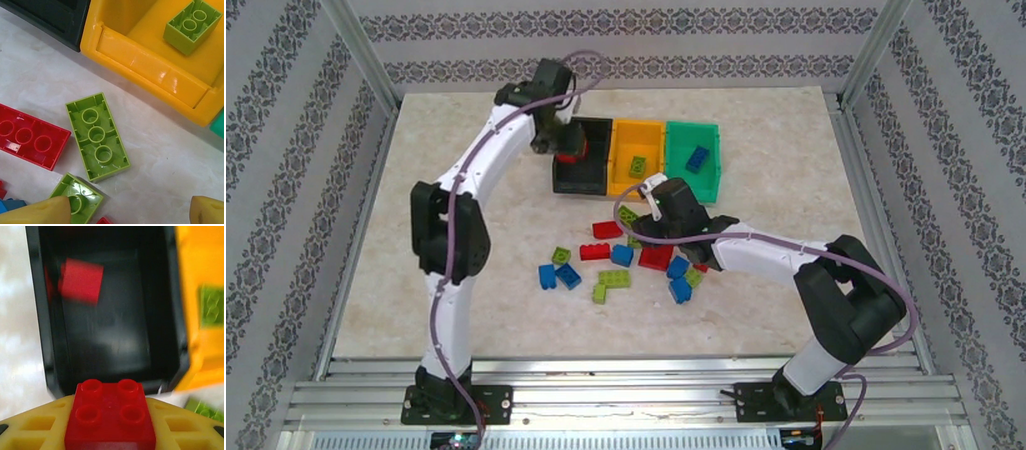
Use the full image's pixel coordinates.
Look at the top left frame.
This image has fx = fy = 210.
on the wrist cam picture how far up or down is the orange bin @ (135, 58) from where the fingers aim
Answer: up by 5.2 centimetres
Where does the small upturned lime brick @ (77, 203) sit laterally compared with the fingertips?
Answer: left by 3.6 centimetres
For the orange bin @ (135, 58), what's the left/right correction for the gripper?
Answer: right by 0.4 centimetres
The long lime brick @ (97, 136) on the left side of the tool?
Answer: yes
